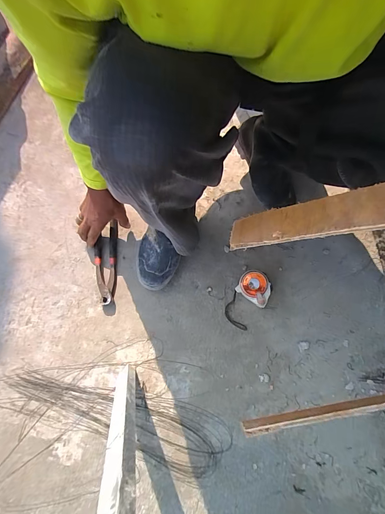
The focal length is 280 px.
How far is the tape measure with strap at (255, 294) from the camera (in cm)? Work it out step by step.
Opposite edges: (264, 273), (235, 327)
Real size ≈ 13.5 cm
Size in the image = √((264 - 235)² + (327 - 273)²) = 61 px
Distance = focal length · real size / size in the image = 280 · 13.5 / 61 = 62.0 cm
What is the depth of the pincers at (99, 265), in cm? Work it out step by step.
Opposite edges: (111, 220), (109, 305)
Real size ≈ 19.6 cm
Size in the image = √((111 - 109)² + (305 - 220)²) = 85 px
Distance = focal length · real size / size in the image = 280 · 19.6 / 85 = 64.6 cm
